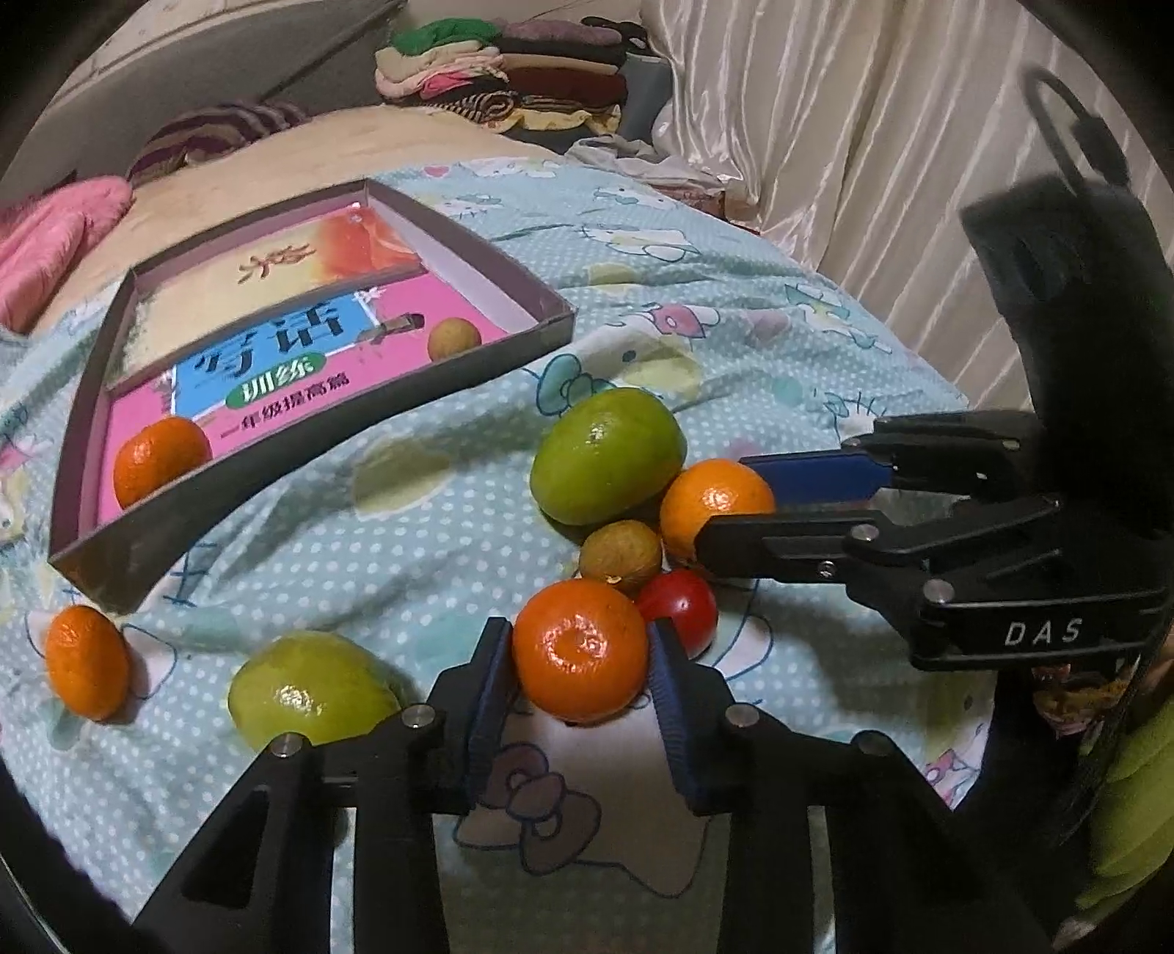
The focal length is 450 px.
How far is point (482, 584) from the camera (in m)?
0.133
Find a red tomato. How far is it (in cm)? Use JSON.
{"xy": [679, 602], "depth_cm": 12.6}
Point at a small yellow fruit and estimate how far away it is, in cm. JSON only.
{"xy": [453, 338], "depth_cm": 16.2}
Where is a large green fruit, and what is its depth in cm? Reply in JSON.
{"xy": [607, 456], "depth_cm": 13.3}
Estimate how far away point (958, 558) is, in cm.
7.6
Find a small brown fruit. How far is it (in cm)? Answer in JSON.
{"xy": [621, 555], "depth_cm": 13.8}
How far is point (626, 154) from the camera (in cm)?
120.6
